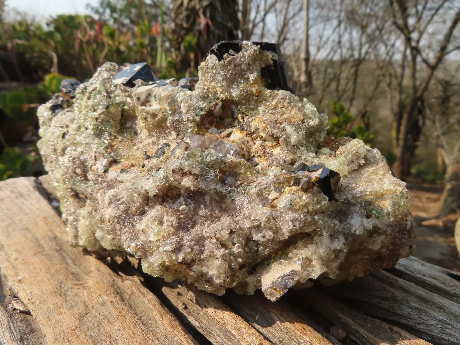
max-extent winner the mineral specimen located at [223, 180] vs the black schorl crystal located at [268, 71]: mineral specimen
3D dist the mineral specimen located at [223, 180] to the black schorl crystal located at [268, 71] (cm): 6.6
